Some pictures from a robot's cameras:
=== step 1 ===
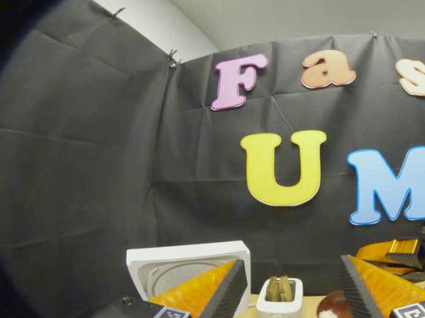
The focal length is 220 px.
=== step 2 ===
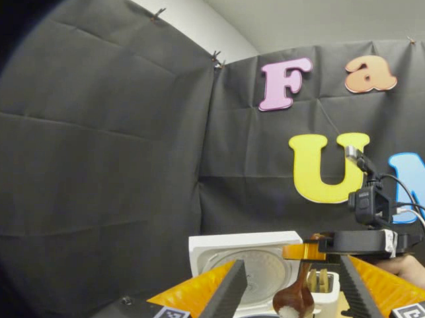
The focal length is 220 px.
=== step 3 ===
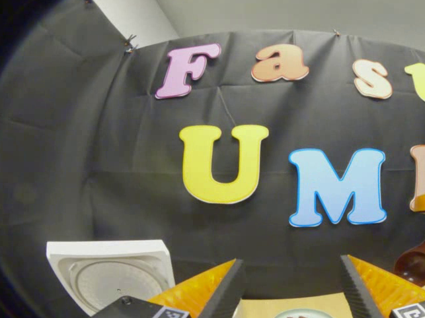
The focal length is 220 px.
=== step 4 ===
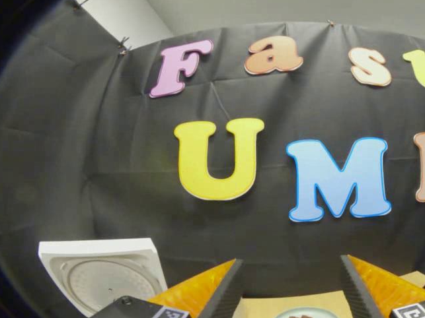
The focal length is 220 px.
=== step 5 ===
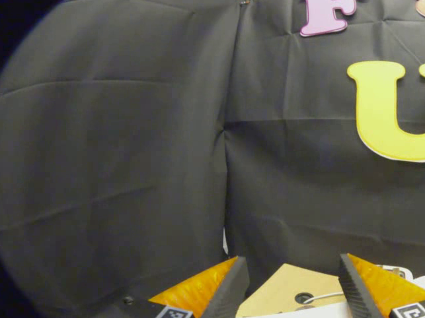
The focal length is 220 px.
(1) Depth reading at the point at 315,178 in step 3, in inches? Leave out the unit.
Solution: 26.5
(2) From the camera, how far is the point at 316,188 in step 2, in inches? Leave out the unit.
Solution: 30.4
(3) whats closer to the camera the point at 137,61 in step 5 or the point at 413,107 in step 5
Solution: point at 413,107 in step 5
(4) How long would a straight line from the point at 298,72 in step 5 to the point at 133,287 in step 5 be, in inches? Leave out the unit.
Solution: 43.3
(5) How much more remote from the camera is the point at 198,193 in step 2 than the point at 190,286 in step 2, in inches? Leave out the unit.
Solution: 40.4
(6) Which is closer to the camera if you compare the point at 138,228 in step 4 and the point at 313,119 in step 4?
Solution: point at 313,119 in step 4
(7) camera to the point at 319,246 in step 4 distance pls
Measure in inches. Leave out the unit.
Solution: 24.3
